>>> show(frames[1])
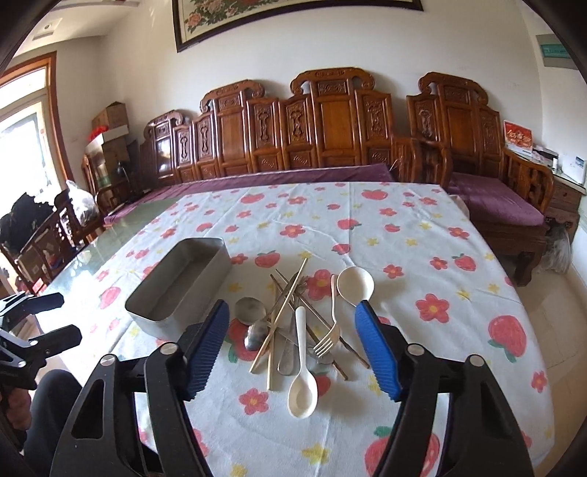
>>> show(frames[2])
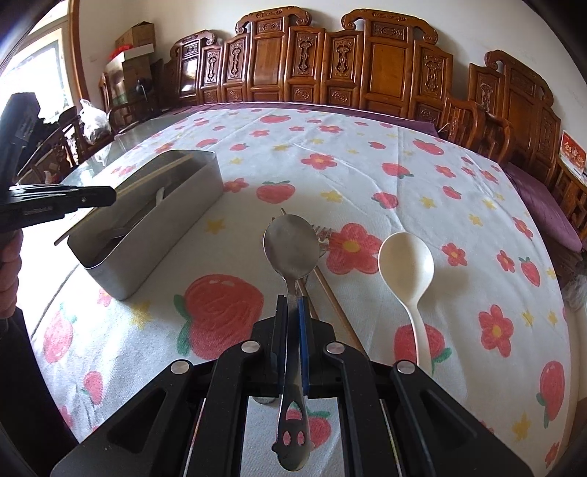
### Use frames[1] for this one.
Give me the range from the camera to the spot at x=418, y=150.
Roughly 66.7 centimeters

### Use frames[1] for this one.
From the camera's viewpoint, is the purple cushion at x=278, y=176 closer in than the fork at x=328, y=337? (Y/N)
N

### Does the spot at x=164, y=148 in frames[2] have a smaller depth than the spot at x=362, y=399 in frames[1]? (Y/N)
N

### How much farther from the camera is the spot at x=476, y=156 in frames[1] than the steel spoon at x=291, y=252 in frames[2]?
82.1 centimeters

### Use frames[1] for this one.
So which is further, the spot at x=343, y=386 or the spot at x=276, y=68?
The spot at x=276, y=68

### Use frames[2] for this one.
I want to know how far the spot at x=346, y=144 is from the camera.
Roughly 38.9 centimeters

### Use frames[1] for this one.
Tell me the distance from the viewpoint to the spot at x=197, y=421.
Roughly 18.7 centimeters

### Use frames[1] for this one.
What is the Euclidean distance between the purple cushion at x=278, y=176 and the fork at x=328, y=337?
Roughly 114.9 centimeters

